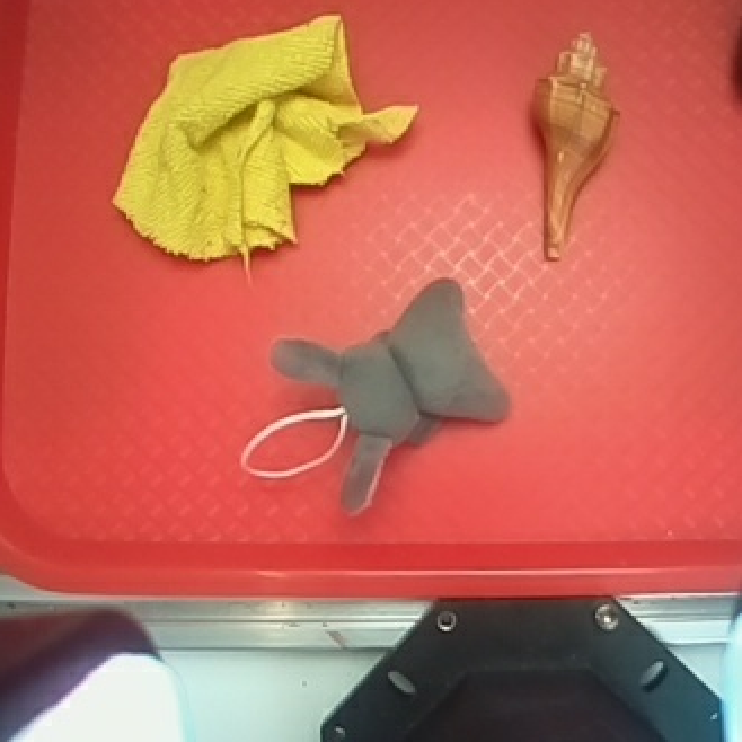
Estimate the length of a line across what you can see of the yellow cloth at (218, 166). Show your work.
Actual span ≈ 10.2 cm
Endpoints: (148, 235), (344, 43)
Span in pixels = √((344 - 148)² + (235 - 43)²) = 274 px
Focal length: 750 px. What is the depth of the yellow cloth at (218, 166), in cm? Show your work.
Depth = focal length × actual span / span in pixels = 750 × 10.2 / 274 = 27.9 cm
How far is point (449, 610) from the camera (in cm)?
27.0
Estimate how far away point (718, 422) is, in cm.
28.9
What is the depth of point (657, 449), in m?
0.287
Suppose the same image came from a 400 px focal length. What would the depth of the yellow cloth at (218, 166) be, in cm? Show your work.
Depth = focal length × actual span / span in pixels = 400 × 10.2 / 274 = 14.9 cm
